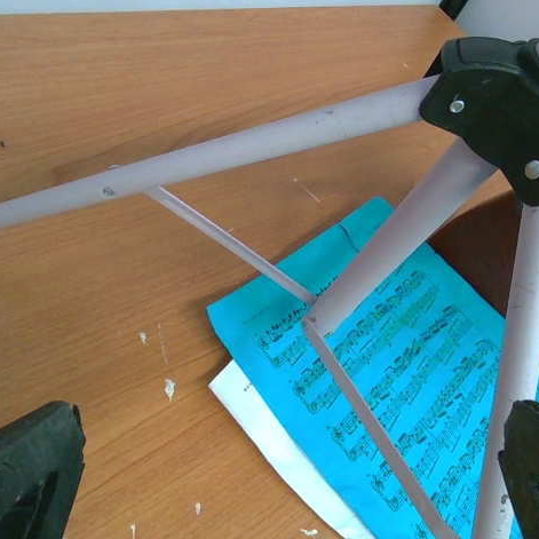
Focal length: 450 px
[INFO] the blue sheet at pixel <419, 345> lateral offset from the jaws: Right 10.4 centimetres.
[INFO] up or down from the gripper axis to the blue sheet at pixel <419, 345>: Down.
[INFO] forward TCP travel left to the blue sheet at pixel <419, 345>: 22.9 centimetres.
